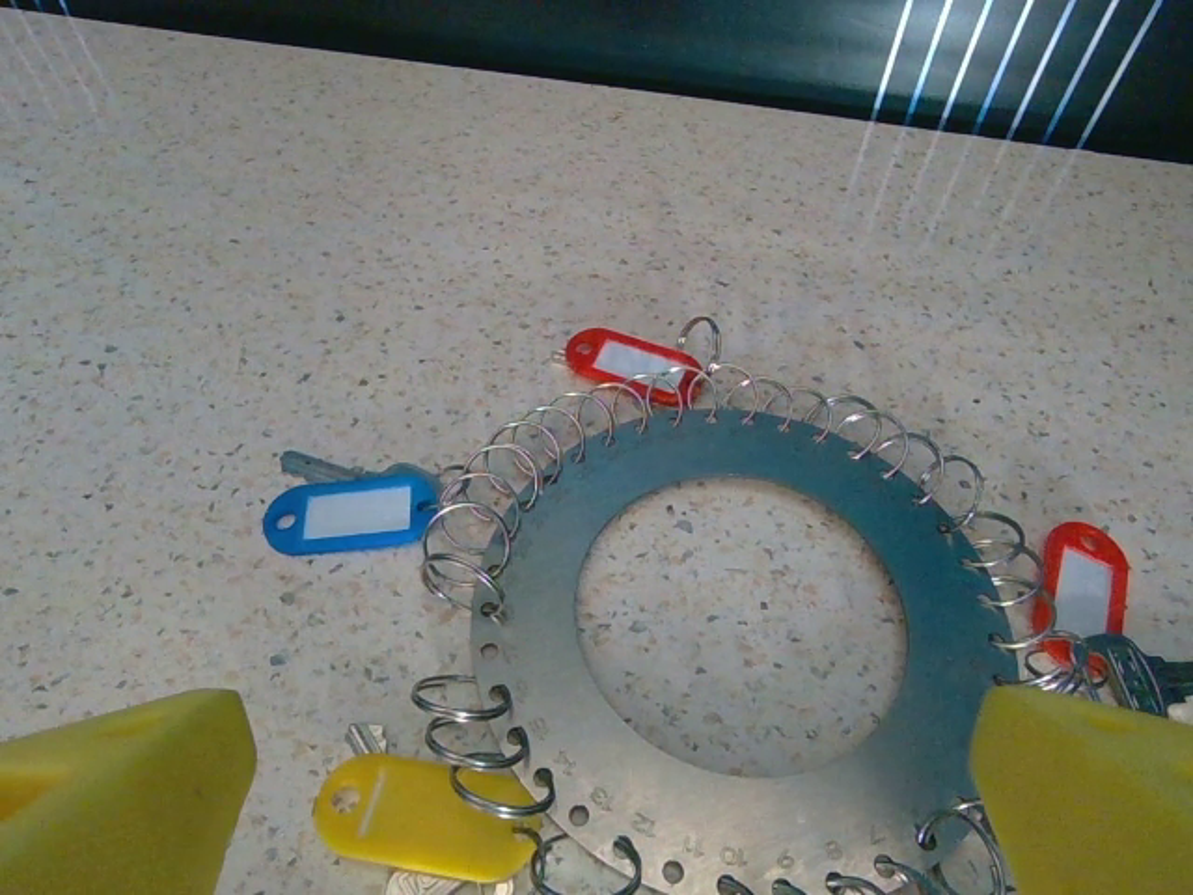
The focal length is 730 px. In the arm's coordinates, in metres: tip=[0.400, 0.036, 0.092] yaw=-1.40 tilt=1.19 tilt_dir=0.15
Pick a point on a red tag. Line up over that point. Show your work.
Red tag: at (634, 360)
Where the gripper would land: (590, 874)
Gap right in the picture ≈ 0.014 m
Gap up in the picture ≈ 0.156 m
Picture right, in the arm's axes = (cos(yaw), sin(yaw)) = (cos(-1.40), sin(-1.40)) = (0.170, -0.985)
Picture up, in the arm's axes = (-sin(yaw), cos(yaw)) = (0.985, 0.170)
Move = gap right × picture right + gap up × picture up = 0.014 × (0.170, -0.985) + 0.156 × (0.985, 0.170) = (0.156, 0.013) m
Target = tip + move = (0.400, 0.036) + (0.156, 0.013) = (0.556, 0.049) m
Length of the move = √(0.156² + 0.013²) = 0.157 m
Already lined up (within 0.02 m)? 0.157 ≥ 0.02, so no
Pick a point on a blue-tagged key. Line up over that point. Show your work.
Blue-tagged key: at (351, 517)
Where the gripper would land: (590, 874)
Gap right in the picture ≈ -0.069 m
Gap up in the picture ≈ 0.089 m
Picture right, in the arm's axes = (cos(yaw), sin(yaw)) = (cos(-1.40), sin(-1.40)) = (0.170, -0.985)
Picture up, in the arm's axes = (-sin(yaw), cos(yaw)) = (0.985, 0.170)
Move = gap right × picture right + gap up × picture up = -0.069 × (0.170, -0.985) + 0.089 × (0.985, 0.170) = (0.076, 0.083) m
Target = tip + move = (0.400, 0.036) + (0.076, 0.083) = (0.476, 0.119) m
Length of the move = √(0.076² + 0.083²) = 0.113 m
Already lined up (within 0.02 m)? 0.113 ≥ 0.02, so no
